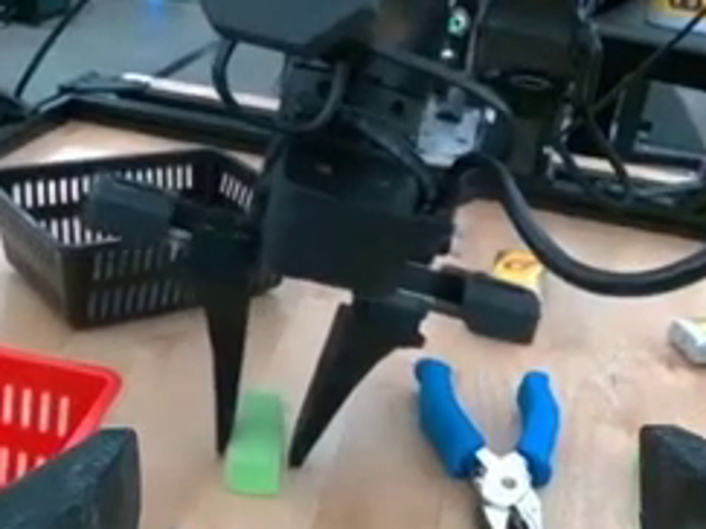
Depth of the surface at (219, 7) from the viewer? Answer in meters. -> 0.280 m
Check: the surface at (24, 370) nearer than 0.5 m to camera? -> yes
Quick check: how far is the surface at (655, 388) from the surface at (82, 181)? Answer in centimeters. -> 33.4 cm
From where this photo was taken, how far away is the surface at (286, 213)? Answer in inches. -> 12.1 in
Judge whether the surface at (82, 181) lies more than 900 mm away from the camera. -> no
